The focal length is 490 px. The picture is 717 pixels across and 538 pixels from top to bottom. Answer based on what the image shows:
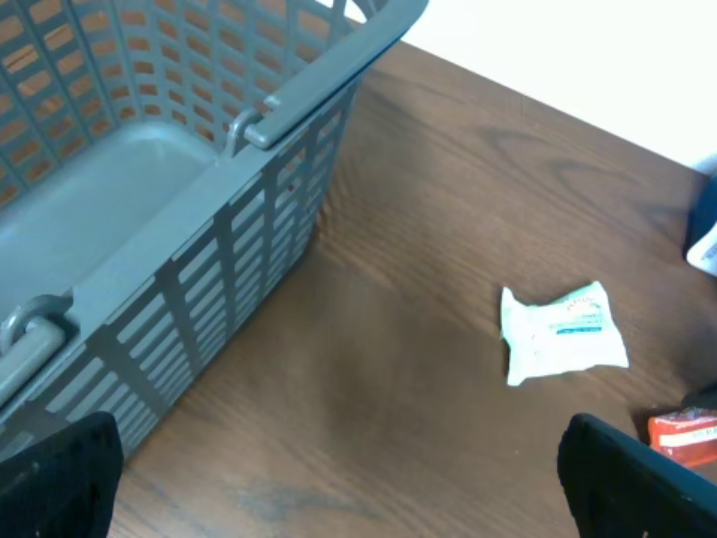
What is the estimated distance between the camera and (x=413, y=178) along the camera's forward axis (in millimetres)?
544

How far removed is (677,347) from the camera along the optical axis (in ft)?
1.597

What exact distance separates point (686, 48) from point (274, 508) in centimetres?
60.4

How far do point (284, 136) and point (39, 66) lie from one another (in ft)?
0.997

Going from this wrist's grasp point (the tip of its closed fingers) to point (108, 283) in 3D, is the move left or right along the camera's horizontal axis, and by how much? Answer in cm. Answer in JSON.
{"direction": "left", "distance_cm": 7.6}

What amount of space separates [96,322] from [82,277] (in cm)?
30.8

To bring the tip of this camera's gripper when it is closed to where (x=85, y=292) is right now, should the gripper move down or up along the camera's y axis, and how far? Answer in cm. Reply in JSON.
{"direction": "up", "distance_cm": 2.6}

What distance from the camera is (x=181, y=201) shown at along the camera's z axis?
172mm

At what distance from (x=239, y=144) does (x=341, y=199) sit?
0.333 m

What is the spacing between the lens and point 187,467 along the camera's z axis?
0.374m

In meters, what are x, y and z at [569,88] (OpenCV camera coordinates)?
(0.261, -0.223, 0.610)

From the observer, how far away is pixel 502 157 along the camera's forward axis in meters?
0.579

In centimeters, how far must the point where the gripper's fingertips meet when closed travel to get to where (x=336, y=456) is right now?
32.1

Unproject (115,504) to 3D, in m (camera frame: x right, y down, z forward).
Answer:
(-0.183, 0.177, 0.355)

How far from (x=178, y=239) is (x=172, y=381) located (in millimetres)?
190

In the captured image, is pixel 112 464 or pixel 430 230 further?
pixel 430 230

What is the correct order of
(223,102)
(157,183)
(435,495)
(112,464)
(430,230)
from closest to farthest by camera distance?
(112,464)
(435,495)
(223,102)
(157,183)
(430,230)

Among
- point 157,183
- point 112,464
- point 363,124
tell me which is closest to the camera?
point 112,464

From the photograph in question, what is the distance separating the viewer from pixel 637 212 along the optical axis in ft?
1.858

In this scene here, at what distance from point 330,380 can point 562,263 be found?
27.5 cm

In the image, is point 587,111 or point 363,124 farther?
point 587,111

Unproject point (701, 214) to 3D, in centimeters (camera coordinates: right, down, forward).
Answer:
(38.6, -6.2, 55.9)

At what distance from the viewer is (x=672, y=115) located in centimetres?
57.9

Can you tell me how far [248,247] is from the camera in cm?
28.1

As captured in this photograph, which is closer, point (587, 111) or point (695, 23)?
point (695, 23)

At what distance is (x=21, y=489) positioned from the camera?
65 mm

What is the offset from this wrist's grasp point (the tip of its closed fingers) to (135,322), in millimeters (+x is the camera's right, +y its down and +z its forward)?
(-91, -11, 108)
